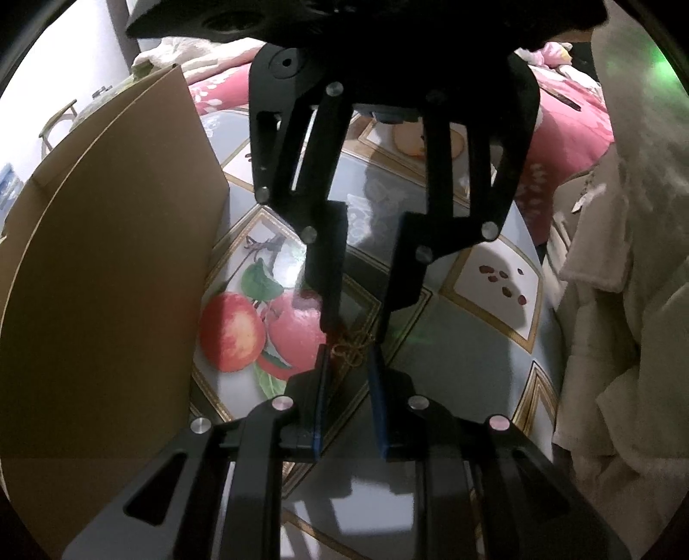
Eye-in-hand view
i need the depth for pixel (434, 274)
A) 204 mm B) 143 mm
B

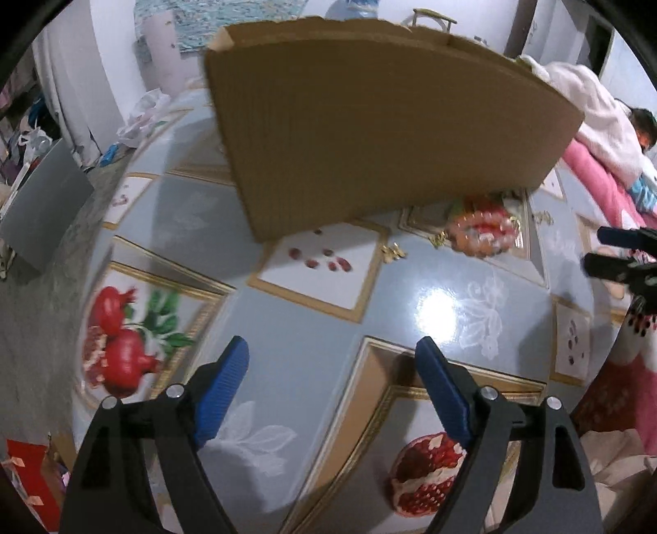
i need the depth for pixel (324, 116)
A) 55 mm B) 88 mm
B

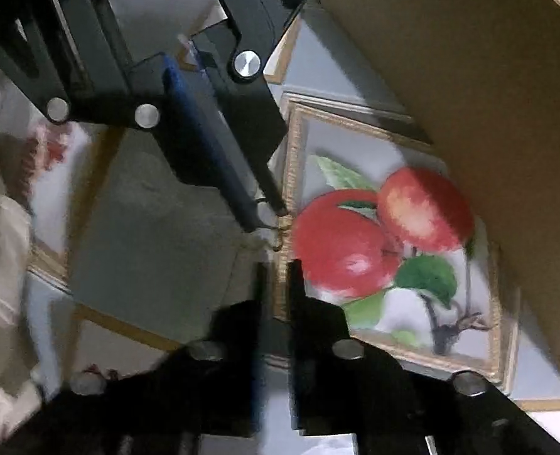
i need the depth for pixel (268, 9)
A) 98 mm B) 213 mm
A

